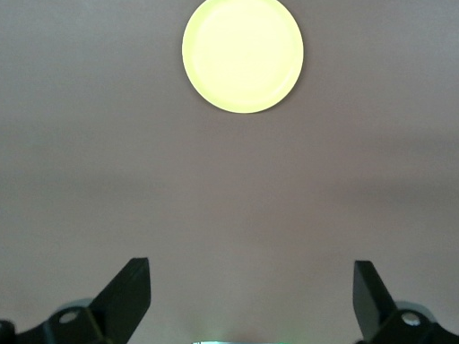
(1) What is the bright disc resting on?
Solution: It is resting on a plain grey surface.
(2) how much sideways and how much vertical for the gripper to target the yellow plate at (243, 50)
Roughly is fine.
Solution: left: 0.04 m / up: 0.16 m
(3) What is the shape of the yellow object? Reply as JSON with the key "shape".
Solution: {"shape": "round"}
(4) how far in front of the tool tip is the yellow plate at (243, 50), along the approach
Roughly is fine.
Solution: 0.40 m
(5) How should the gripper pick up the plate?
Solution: Grip it gently by the rim.
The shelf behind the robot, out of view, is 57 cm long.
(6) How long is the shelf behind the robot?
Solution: 57 cm
